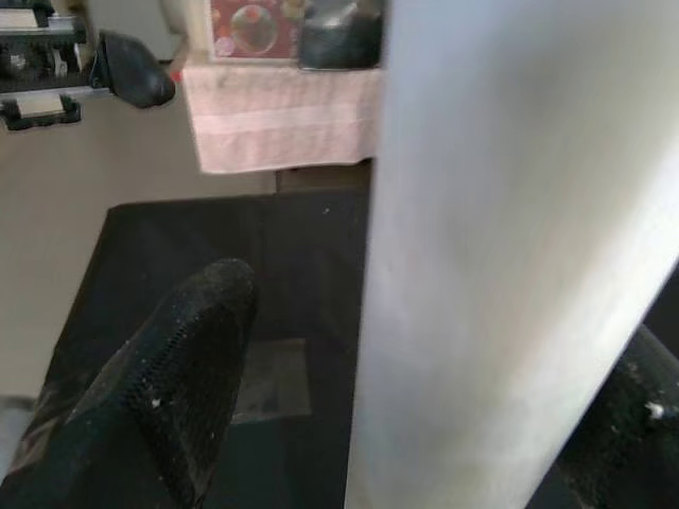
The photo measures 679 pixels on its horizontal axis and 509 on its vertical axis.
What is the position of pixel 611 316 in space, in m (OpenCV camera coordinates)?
(0.035, 0.009, 0.054)

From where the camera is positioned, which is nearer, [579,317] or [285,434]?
[579,317]

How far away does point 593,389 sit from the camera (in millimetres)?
61

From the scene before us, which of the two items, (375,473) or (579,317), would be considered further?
(375,473)

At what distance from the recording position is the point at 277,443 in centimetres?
25.9

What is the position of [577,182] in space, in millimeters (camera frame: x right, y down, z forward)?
(26, -7, 47)

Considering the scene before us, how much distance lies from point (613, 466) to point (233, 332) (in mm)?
65

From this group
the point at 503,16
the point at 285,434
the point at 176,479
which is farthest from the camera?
the point at 285,434

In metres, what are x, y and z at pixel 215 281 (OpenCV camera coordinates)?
(-0.023, 0.006, 0.081)

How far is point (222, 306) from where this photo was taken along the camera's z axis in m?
0.076

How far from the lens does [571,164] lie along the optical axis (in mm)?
47

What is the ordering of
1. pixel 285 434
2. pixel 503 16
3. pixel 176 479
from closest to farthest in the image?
pixel 503 16, pixel 176 479, pixel 285 434

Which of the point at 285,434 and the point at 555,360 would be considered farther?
the point at 285,434

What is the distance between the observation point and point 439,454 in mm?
65

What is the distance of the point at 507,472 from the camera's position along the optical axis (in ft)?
0.214

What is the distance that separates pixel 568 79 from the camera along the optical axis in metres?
0.044

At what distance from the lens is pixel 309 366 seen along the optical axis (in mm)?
303

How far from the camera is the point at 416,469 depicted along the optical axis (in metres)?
0.068

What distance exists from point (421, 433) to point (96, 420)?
4.5 cm

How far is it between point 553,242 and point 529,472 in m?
0.040

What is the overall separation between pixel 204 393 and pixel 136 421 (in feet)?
0.045
